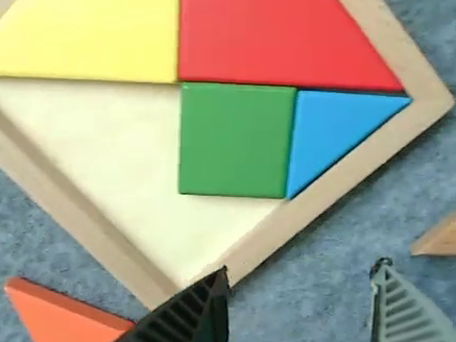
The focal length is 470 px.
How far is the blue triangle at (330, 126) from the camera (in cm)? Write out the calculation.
True size ≈ 2.4 cm
Edges: (301, 91), (350, 150)
Size in the image = √((350 - 301)² + (150 - 91)²) = 77 px
Depth = focal length · true size / size in the image = 470 · 2.4 / 77 = 14.6 cm
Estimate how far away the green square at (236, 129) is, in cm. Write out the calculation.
True size ≈ 3.5 cm
Edges: (234, 195), (239, 84)
Size in the image = √((239 - 234)² + (195 - 84)²) = 111 px
Depth = focal length · true size / size in the image = 470 · 3.5 / 111 = 14.8 cm
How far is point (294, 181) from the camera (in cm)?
15.1
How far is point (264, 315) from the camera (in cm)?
17.6
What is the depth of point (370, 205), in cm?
16.1
